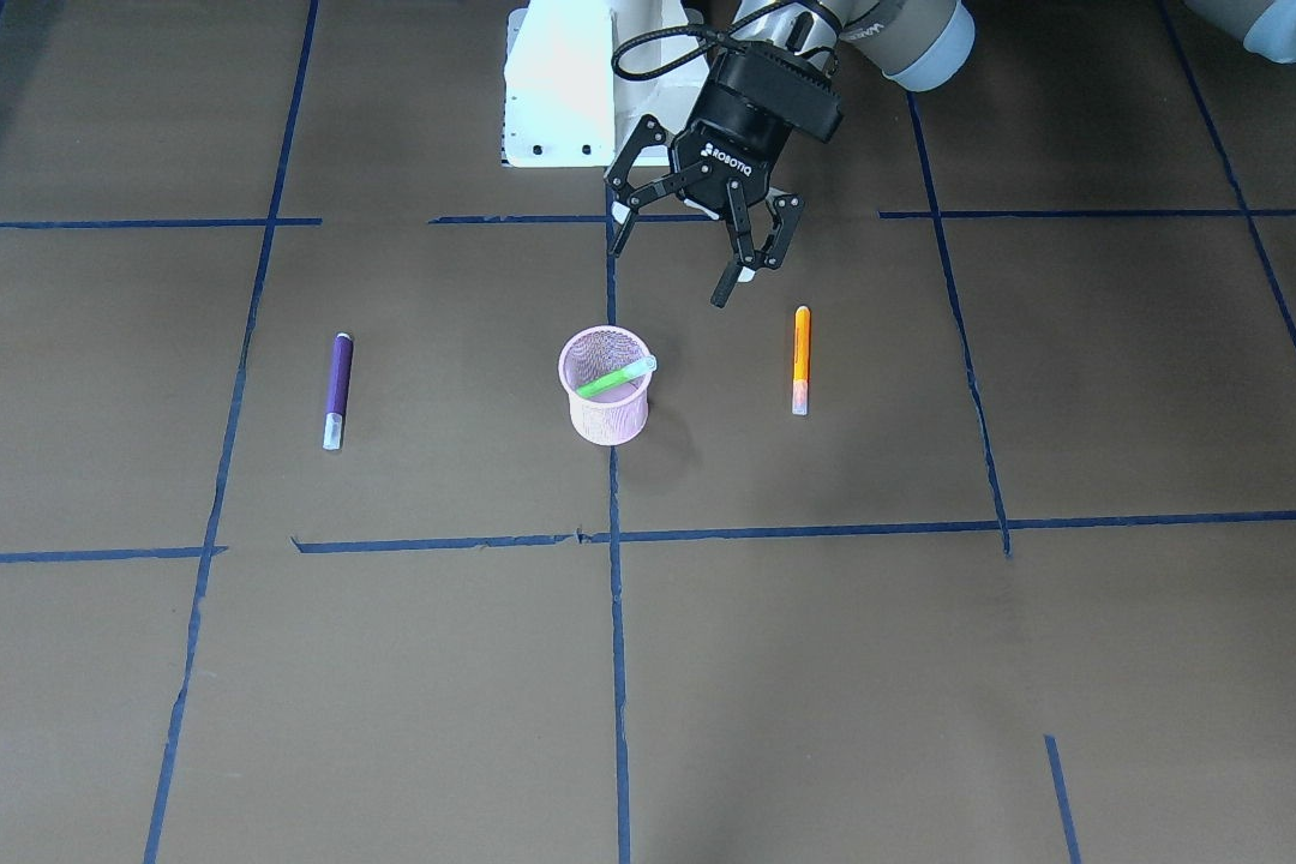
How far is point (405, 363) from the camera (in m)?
0.903
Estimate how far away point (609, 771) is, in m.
0.747
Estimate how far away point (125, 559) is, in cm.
80.5
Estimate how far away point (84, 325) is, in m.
0.910
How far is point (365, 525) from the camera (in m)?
0.828
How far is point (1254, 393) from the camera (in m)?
0.932
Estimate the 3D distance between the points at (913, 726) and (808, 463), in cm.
27.7
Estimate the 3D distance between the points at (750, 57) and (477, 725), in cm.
60.0
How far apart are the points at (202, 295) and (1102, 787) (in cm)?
104.9
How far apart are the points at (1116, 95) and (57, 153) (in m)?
1.358
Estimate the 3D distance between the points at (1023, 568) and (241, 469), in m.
0.802
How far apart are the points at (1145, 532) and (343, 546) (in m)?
0.817
